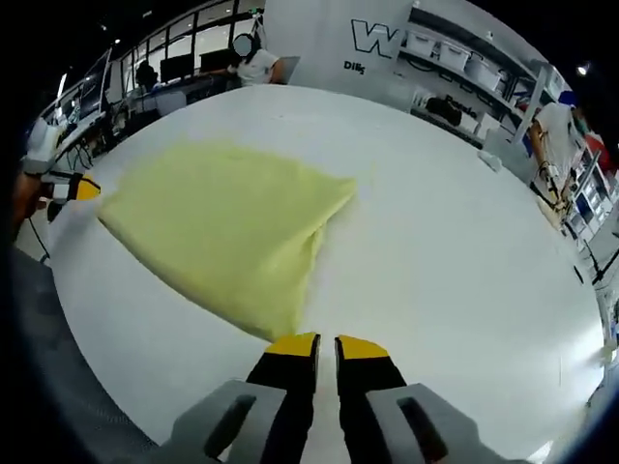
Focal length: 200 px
The camera's distance to the surface at (216,199) comes out to 21.1 centimetres.
For the surface at (377,264) versus the surface at (187,334), closer to the camera is the surface at (187,334).
The estimated depth of the surface at (383,334) from the camera is 14.8 centimetres.
From the camera, the surface at (448,194) is more distant than the surface at (426,355) by 17.3 centimetres.
Seen from the camera, the surface at (464,352) lies at a depth of 13.9 centimetres.
The surface at (377,264) and the surface at (383,334) are 7.0 centimetres apart.
Between the surface at (426,355) and the surface at (448,194), the distance is 28.8 centimetres.
